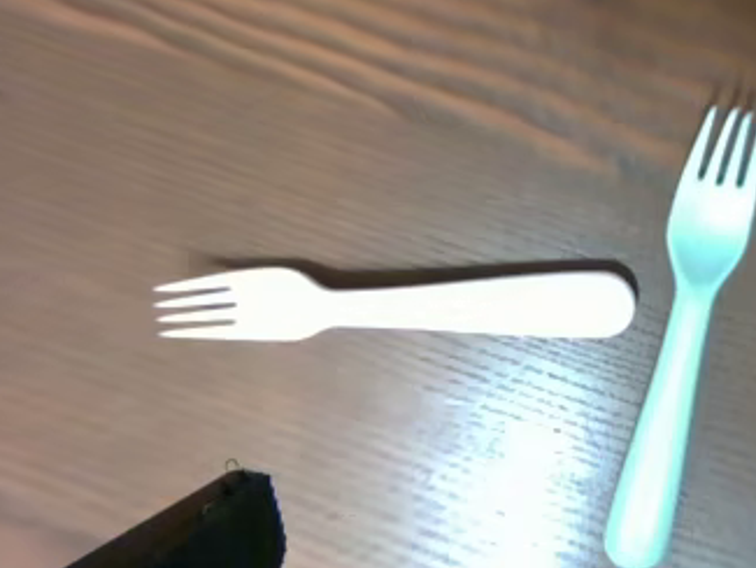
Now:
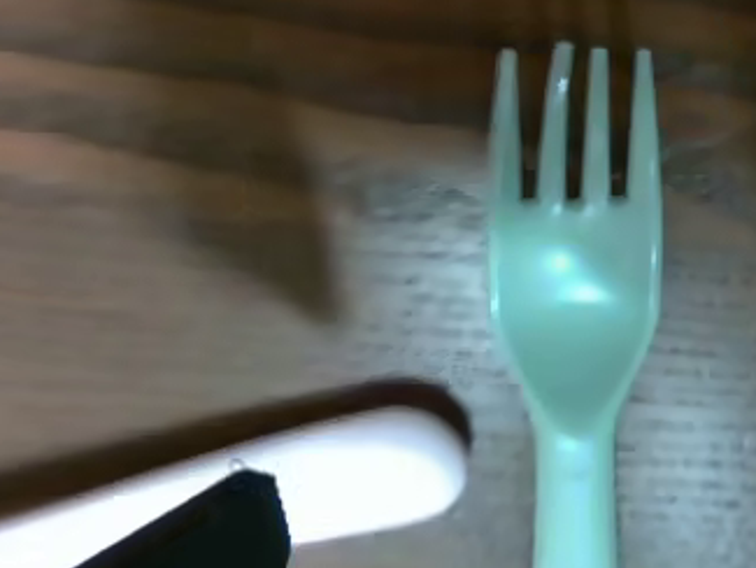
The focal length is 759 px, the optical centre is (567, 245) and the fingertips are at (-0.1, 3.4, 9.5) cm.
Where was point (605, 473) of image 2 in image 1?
[708, 308]
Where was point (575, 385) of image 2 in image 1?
[702, 263]
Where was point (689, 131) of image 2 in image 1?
out of view
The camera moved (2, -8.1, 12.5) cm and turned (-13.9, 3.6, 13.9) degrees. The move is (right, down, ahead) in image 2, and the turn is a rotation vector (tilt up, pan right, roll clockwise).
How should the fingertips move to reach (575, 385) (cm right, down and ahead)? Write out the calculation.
In image 1: (702, 263)
Lens distortion: small
With the camera's turn undone = (702, 263) rotated by (13.9, -3.6, -13.9) degrees = (634, 50)
Disparity in y = 50 - 385 = -335 px
Pixels from centre = 50 - 245 = -195 px
Depth = (focal length * move down - pixels from centre * move ahead) / disparity = (759 * (-8.1) - (-195) * 12.5) / (-335) = (-6147.9 - (-2437.5)) / (-335) = -3710.4 / (-335) = 11.1 cm
Right of the camera = (x - centre x) * depth / focal length = (575 - 567) * 11.1 / 759 = 0.1 cm
Down from the camera = (y - centre y) * depth / focal length = (385 - 245) * 11.1 / 759 = 2.0 cm
From the fingertips = (right, down, depth) - fingertips = (0.1, 2.0, 11.1) - (-0.1, 3.4, 9.5) = (0.2, -1.4, 1.6) cm
If I closed now, would that point be between the fingertips? no
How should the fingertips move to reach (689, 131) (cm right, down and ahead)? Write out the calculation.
In image 1: out of view, so can't triangulate
Depth by eye: about 10.7 cm
Right of the camera = (x - centre x) * depth / focal length = (689 - 567) * 10.7 / 759 = 1.7 cm
Down from the camera = (y - centre y) * depth / focal length = (131 - 245) * 10.7 / 759 = -1.6 cm
From the fingertips = (right, down, depth) - fingertips = (1.7, -1.6, 10.7) - (-0.1, 3.4, 9.5) = (1.8, -5.0, 1.2) cm
If I closed now, would that point be between the fingertips? no
